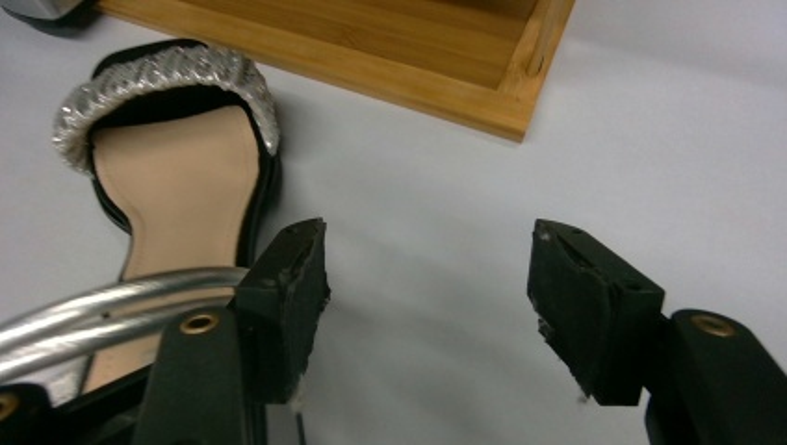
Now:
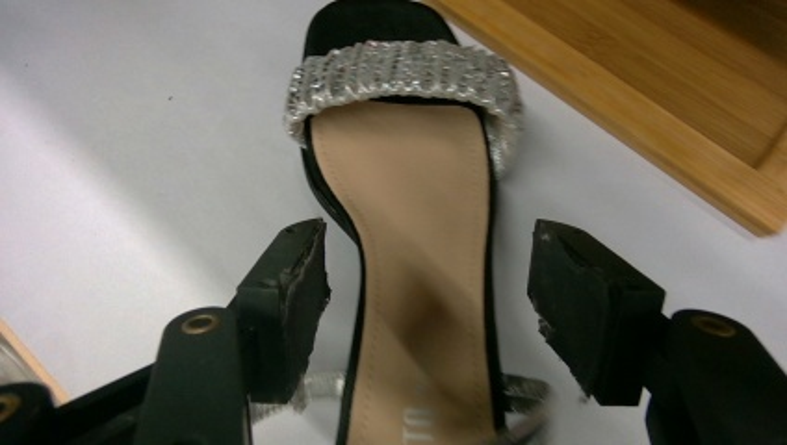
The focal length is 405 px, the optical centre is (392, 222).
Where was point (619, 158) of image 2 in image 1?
[387, 115]
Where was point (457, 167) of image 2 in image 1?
[230, 153]
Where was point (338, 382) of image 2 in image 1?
hidden
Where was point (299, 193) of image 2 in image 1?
[99, 222]
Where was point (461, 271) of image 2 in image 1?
[222, 228]
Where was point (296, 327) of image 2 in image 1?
on the gripper
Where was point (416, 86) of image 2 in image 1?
[149, 84]
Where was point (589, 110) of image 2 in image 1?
[351, 84]
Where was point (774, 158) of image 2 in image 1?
[507, 78]
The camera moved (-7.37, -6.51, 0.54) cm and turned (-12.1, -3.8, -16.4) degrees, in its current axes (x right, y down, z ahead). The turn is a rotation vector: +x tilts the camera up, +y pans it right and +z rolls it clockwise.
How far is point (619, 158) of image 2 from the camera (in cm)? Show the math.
Same point in image 1: (387, 115)
Lens distortion: small
Corrected for the turn = (387, 115) rotated by (12.1, 3.8, 16.4) degrees = (460, 24)
Parallax in x = 460 - 619 = -159 px
Pixels from centre = 460 - 392 = 68 px
Depth = (focal length * move right - pixels from centre * move ahead) / parallax = (405 * (-7.37) - 68 * 0.54) / (-159) = (-2984.85 - 36.72) / (-159) = -3021.57 / (-159) = 19.0 cm
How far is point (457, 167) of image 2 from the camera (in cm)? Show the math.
Same point in image 1: (230, 153)
Lens distortion: small
Corrected for the turn = (230, 153) rotated by (12.1, 3.8, 16.4) degrees = (289, 22)
Parallax in x = 289 - 457 = -168 px
Pixels from centre = 289 - 392 = -103 px
Depth = (focal length * move right - pixels from centre * move ahead) / parallax = (405 * (-7.37) - (-103) * 0.54) / (-168) = (-2984.85 - (-55.62)) / (-168) = -2929.23 / (-168) = 17.4 cm
